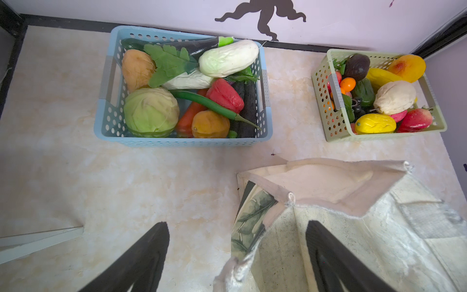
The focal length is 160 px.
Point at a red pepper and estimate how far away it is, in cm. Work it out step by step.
Pixel: (225, 96)
Edges: (211, 86), (244, 104)
Span in the image = sqrt((244 - 211)^2 + (104 - 86)^2) = 38 px
True span: about 7.4 cm
Depth = focal length * true span / span in the image = 160 * 7.4 / 38 = 31.2 cm
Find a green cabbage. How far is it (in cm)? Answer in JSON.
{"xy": [151, 111], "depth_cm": 27.0}
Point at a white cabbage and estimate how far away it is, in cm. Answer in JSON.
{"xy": [229, 59], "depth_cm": 30.2}
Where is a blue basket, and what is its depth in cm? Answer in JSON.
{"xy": [181, 142], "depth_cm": 29.9}
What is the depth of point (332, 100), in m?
0.400
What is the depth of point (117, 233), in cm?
29.1
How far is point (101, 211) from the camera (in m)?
0.295
